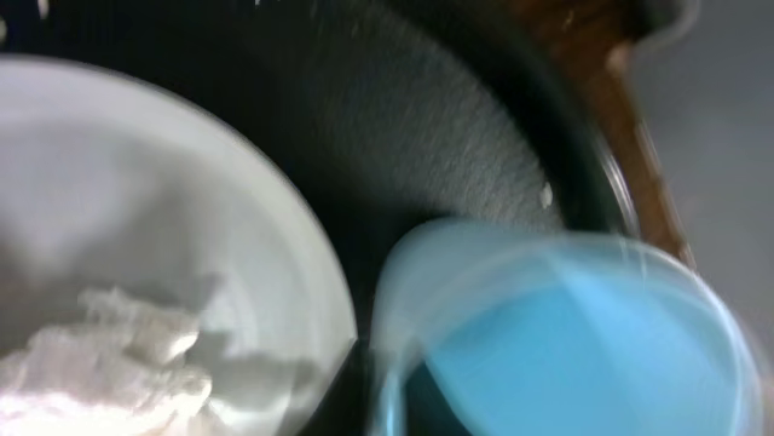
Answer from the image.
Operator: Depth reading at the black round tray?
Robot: Around 15.3 cm
